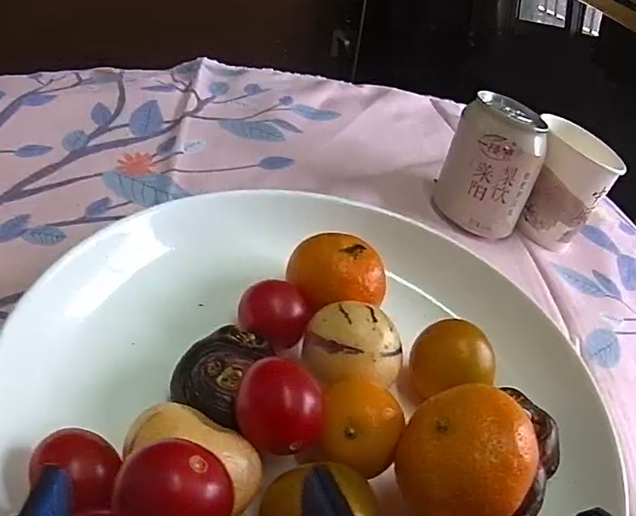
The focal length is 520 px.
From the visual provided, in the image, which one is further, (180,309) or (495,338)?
(495,338)

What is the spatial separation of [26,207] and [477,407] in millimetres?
261

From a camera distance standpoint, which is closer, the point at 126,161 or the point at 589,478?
the point at 589,478

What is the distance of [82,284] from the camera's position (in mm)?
194

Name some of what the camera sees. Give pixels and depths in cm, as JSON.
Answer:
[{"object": "pale striped fruit", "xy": [352, 342], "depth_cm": 19.1}, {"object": "pink drink can", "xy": [491, 166], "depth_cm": 32.8}, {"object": "white plate", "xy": [107, 265], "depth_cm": 20.7}, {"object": "paper cup", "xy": [571, 182], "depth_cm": 33.6}]

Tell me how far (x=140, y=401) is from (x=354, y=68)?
957mm

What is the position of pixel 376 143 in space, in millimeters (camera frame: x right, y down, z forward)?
(51, -95, 426)

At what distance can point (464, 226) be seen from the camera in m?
0.356

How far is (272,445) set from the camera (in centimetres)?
14.9

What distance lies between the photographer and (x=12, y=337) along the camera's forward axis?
156mm

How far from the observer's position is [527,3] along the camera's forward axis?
0.964 metres

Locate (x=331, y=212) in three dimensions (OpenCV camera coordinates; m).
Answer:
(0.008, -0.024, 0.275)

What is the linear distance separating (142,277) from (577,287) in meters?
0.293

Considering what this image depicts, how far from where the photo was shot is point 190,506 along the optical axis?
10.4cm

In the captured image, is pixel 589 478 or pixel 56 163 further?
pixel 56 163

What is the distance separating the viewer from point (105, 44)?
35.83 inches

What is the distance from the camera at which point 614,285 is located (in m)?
0.355

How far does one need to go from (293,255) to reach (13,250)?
0.479 ft
